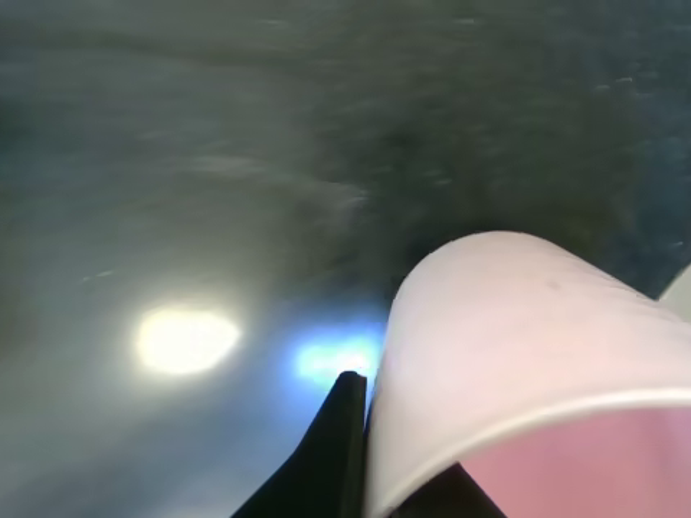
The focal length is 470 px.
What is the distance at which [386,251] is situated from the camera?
0.156 metres

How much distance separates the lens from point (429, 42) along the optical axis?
0.146m

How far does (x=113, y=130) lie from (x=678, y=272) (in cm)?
19.5

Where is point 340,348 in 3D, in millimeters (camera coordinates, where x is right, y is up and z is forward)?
(-2, -31, 161)

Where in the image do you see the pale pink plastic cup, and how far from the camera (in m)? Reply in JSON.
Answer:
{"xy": [531, 331], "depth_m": 0.083}

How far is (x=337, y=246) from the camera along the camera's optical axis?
15.5 centimetres

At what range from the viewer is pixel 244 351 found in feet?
0.525

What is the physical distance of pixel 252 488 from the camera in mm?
168

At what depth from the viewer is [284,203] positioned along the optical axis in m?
0.152

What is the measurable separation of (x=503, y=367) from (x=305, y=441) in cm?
3.4

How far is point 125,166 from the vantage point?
149 mm

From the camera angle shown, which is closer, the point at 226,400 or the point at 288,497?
the point at 288,497

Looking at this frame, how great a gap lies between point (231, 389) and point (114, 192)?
0.250 feet

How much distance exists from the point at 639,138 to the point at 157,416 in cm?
18.9

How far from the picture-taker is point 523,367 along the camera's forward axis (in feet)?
0.242

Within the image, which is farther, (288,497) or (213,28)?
(213,28)

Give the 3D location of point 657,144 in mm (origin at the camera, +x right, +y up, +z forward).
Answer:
(104, 38, 153)
